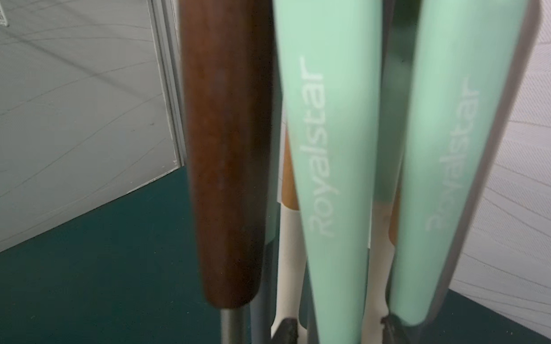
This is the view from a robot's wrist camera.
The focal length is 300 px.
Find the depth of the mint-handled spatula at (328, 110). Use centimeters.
5.6

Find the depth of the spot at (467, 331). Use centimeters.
39.7

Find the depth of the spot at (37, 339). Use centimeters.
43.9

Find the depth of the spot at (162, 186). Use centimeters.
72.6

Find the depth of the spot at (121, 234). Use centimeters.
59.7

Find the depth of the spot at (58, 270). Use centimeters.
53.3

